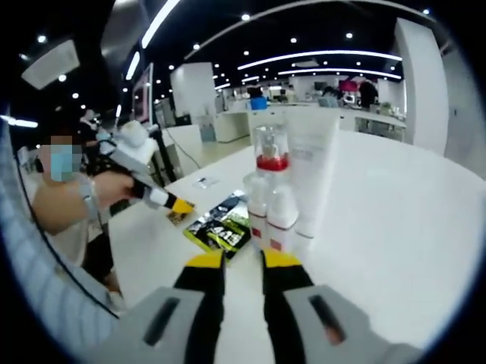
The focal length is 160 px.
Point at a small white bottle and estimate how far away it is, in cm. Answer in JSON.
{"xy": [282, 211], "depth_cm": 14.8}
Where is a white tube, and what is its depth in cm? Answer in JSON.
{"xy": [313, 127], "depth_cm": 13.2}
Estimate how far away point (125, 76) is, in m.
2.527
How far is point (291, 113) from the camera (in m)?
0.147
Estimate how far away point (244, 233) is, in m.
0.259
